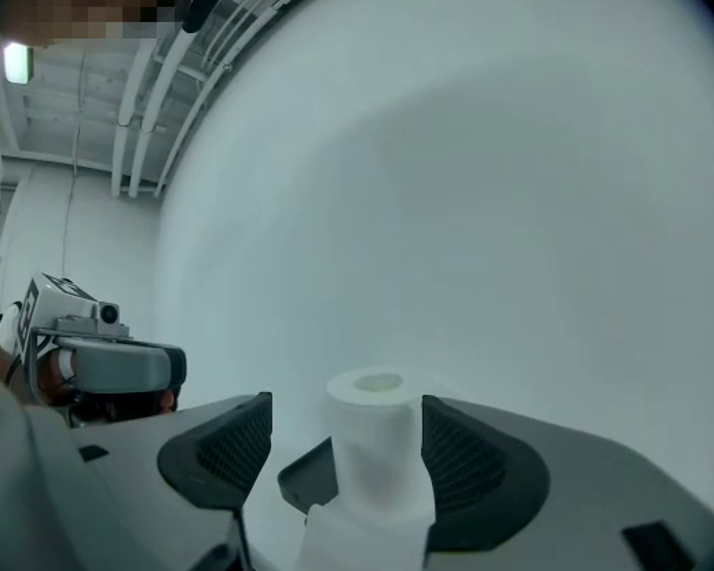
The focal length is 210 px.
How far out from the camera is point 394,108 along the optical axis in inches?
9.29

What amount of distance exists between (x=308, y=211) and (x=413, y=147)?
6.61 inches

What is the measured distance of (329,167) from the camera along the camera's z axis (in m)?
0.29

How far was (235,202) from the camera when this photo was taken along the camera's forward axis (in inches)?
17.32

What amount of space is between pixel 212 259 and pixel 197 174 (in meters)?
0.61

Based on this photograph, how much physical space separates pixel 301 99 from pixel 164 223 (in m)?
1.60

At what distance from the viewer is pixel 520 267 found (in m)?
0.16

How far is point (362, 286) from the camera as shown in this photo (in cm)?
23.9

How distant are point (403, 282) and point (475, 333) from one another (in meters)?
0.09

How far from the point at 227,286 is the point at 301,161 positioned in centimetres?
31.2

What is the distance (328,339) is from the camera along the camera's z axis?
257mm

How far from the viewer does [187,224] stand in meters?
0.70

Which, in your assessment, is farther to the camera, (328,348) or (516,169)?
(328,348)

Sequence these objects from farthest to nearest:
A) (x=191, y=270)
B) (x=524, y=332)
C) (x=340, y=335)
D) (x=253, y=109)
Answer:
(x=191, y=270)
(x=253, y=109)
(x=340, y=335)
(x=524, y=332)

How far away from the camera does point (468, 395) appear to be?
17.0 cm

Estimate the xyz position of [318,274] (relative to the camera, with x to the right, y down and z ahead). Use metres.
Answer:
(-0.052, -0.015, 0.276)

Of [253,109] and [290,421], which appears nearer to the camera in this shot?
[290,421]

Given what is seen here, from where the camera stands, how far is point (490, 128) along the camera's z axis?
174mm

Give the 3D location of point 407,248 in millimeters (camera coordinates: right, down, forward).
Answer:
(54, -39, 216)

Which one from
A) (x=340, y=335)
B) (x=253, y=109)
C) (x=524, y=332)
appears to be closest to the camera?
(x=524, y=332)

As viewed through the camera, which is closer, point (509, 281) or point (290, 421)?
point (509, 281)

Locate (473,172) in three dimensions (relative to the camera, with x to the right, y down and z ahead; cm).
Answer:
(12.0, -11.4, 18.4)

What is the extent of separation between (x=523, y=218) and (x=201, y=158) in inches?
46.32
